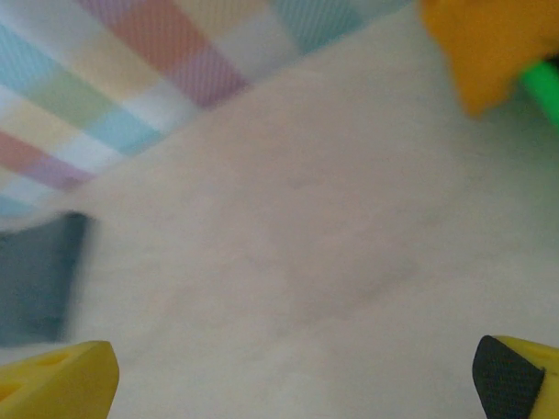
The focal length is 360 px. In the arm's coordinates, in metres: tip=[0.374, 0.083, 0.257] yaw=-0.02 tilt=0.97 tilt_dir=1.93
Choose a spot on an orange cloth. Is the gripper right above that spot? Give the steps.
Orange cloth: pixel (490, 39)
Where the gripper would land: (439, 371)
Gap right in the picture ≈ 0.084 m
Gap up in the picture ≈ 0.205 m
Picture right, in the arm's axes = (cos(yaw), sin(yaw)) = (cos(-0.02), sin(-0.02)) = (1.000, -0.020)
Picture up, in the arm's axes = (-sin(yaw), cos(yaw)) = (0.020, 1.000)
Move = gap right × picture right + gap up × picture up = 0.084 × (1.000, -0.020) + 0.205 × (0.020, 1.000) = (0.088, 0.203) m
New position = tip + move = (0.374, 0.083) + (0.088, 0.203) = (0.462, 0.286) m
Length of the move = √(0.088² + 0.203²) = 0.221 m
Lined up (within 0.02 m)? 0.221 ≥ 0.02, so no
